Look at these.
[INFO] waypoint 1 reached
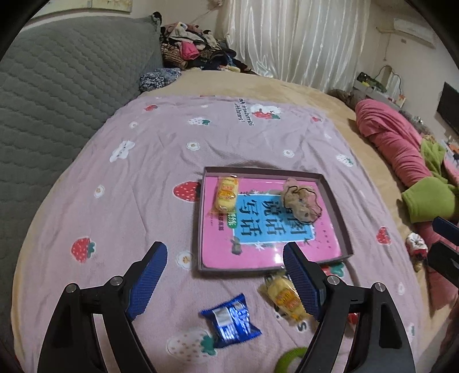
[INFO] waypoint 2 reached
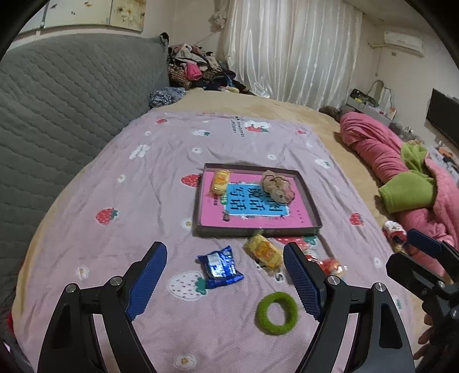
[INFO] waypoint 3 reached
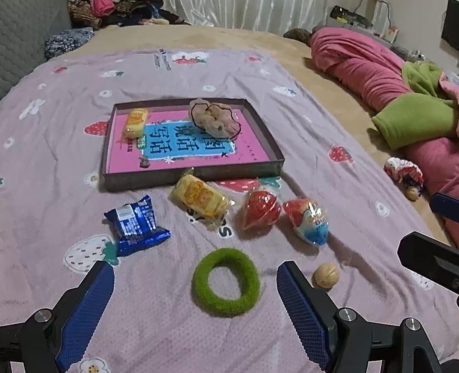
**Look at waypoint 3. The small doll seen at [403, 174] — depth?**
approx. 477 millimetres

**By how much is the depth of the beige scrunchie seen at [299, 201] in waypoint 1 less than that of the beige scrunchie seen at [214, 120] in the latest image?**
122 millimetres

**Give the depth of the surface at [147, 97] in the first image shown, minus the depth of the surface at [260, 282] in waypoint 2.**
382 millimetres

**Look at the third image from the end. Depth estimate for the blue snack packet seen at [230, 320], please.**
approx. 209 millimetres

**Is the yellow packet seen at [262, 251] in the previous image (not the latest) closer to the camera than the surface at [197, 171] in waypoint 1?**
yes

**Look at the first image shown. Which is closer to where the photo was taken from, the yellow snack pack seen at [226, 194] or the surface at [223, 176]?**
the yellow snack pack seen at [226, 194]

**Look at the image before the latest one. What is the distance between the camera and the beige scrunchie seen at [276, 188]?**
approx. 460 millimetres

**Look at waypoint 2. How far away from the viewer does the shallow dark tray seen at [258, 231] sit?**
approx. 370 millimetres

